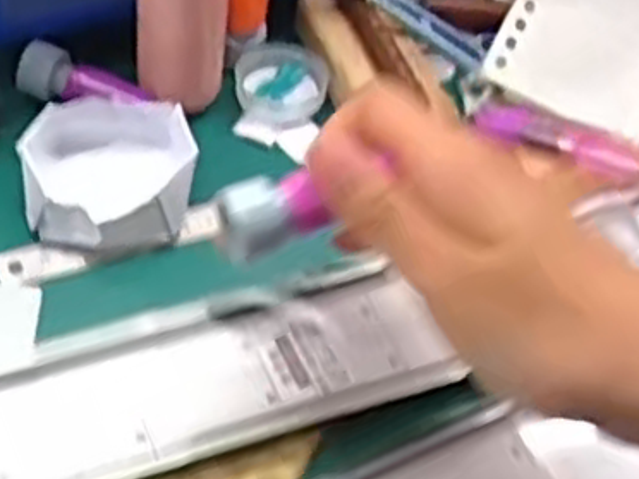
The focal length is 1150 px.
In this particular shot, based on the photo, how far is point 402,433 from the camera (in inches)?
16.30

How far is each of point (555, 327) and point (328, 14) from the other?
0.261 m

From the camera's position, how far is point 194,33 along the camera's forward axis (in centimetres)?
48.8

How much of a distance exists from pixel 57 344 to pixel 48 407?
3.2cm

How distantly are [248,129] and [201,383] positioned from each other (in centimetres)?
13.8

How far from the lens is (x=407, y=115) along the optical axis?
356 mm

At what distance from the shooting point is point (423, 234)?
13.22 inches

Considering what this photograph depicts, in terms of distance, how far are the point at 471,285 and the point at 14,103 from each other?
25.6 centimetres

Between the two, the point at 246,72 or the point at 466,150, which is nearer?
the point at 466,150

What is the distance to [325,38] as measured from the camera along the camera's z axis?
52.9 cm

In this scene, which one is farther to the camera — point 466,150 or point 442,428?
point 442,428

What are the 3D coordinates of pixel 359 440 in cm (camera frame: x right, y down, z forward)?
(1.4, 7.2, 41.2)

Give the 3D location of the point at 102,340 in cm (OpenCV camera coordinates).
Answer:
(-8.3, 3.8, 43.2)

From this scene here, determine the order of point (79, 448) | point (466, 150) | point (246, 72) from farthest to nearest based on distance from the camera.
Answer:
point (246, 72) → point (79, 448) → point (466, 150)

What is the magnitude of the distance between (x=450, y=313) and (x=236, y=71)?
223mm

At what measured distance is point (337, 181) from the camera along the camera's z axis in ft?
1.146

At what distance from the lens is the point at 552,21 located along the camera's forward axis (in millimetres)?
513

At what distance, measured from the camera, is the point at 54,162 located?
482 millimetres

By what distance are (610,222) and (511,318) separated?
0.188 meters

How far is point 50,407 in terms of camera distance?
0.403 meters

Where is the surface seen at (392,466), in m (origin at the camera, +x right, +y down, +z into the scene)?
(0.025, 0.080, 0.407)

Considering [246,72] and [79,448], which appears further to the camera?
[246,72]

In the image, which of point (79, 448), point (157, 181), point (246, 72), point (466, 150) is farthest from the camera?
point (246, 72)
